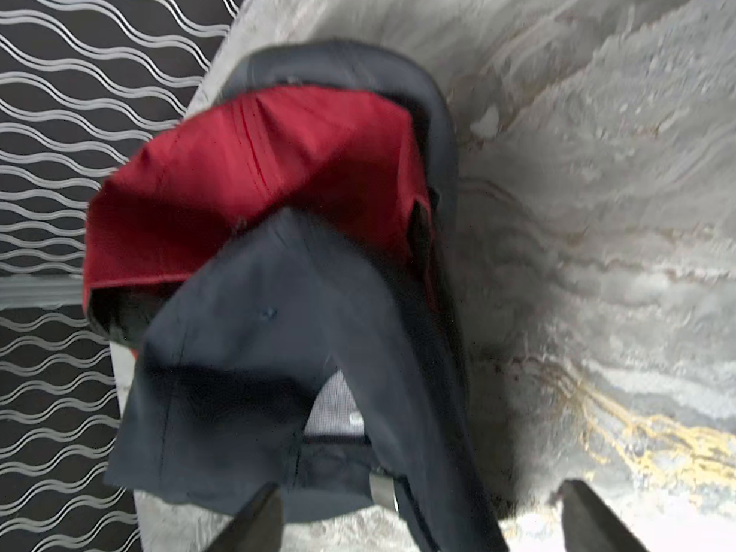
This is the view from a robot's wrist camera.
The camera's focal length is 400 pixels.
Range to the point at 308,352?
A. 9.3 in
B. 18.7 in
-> A.
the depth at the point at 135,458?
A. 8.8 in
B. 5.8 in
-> A.
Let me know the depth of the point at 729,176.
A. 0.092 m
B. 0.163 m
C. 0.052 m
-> B.
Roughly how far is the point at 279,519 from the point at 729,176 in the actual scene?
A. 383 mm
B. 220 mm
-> B.
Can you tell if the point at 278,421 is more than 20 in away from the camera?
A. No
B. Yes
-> A.
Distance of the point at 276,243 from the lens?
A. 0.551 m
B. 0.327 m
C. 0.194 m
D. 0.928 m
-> C.
